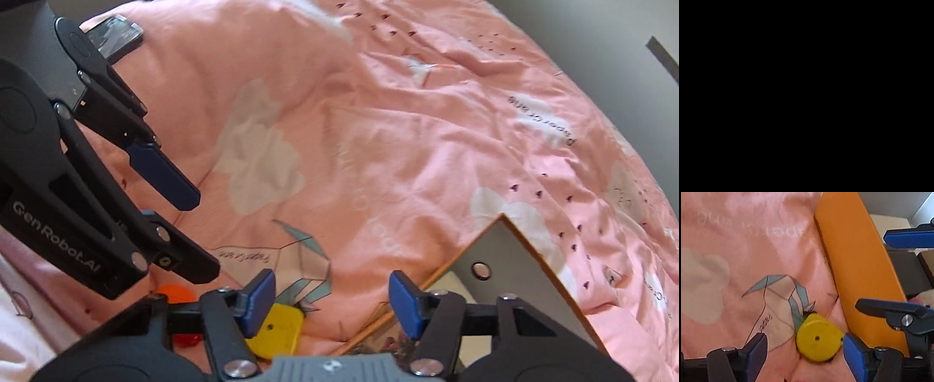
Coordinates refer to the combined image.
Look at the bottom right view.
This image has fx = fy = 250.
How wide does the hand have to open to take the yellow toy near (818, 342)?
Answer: 5.3 cm.
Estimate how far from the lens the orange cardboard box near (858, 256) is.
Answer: 28.0 cm.
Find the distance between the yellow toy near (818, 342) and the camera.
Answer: 28.3 cm.
